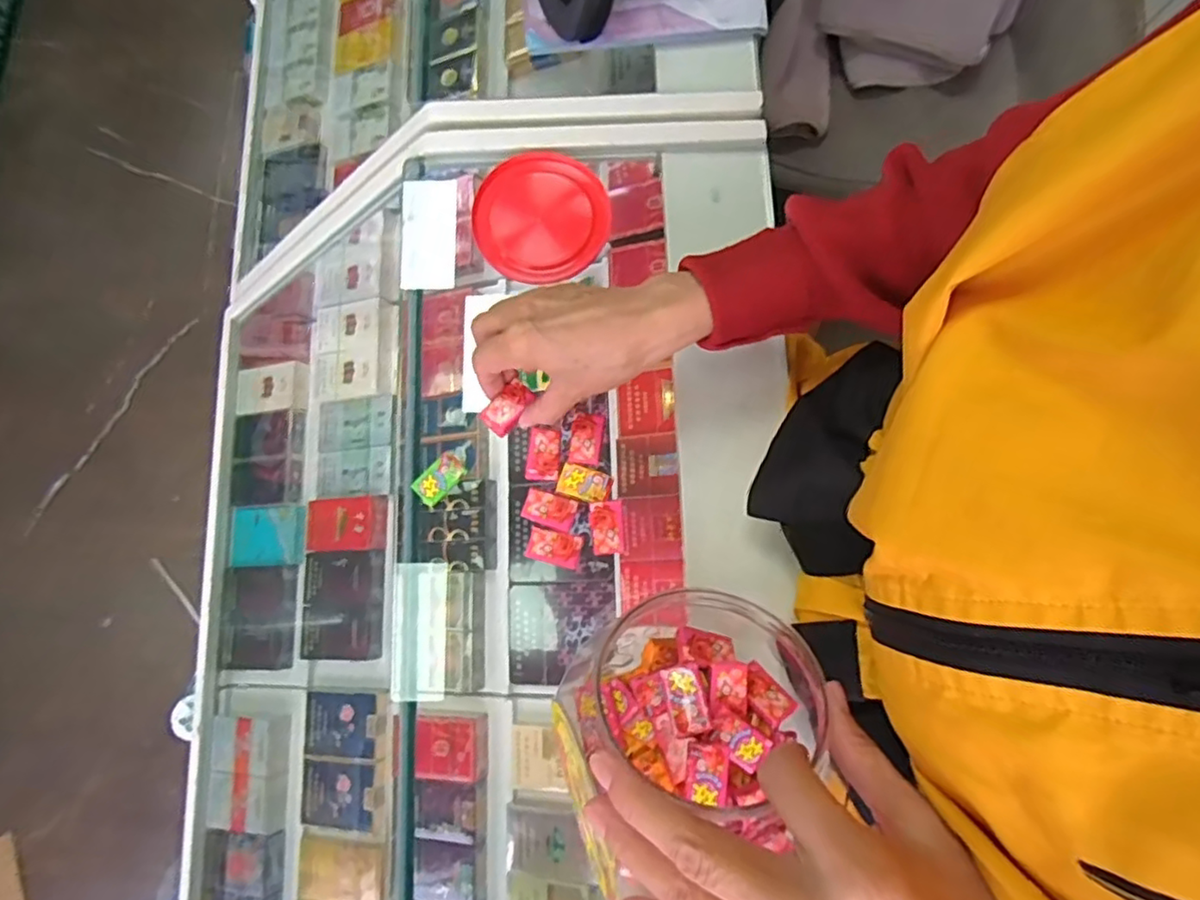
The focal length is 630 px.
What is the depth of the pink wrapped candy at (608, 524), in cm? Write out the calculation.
Edge pixels: (607, 501), (609, 555)
True size ≈ 3.7 cm
Size in pixels = √((609 - 607)² + (555 - 501)²) = 54 px
Depth = focal length × true size / size in pixels = 630 × 3.7 / 54 = 43.2 cm
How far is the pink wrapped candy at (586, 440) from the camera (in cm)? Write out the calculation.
Edge pixels: (590, 413), (583, 465)
True size ≈ 3.7 cm
Size in pixels = √((590 - 583)² + (465 - 413)²) = 52 px
Depth = focal length × true size / size in pixels = 630 × 3.7 / 52 = 44.8 cm
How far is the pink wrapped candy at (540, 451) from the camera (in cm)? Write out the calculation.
Edge pixels: (547, 426), (540, 482)
True size ≈ 3.9 cm
Size in pixels = √((547 - 540)² + (482 - 426)²) = 56 px
Depth = focal length × true size / size in pixels = 630 × 3.9 / 56 = 43.9 cm
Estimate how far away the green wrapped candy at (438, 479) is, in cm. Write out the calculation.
Edge pixels: (419, 499), (462, 458)
True size ≈ 4.1 cm
Size in pixels = √((462 - 419)² + (499 - 458)²) = 59 px
Depth = focal length × true size / size in pixels = 630 × 4.1 / 59 = 43.8 cm
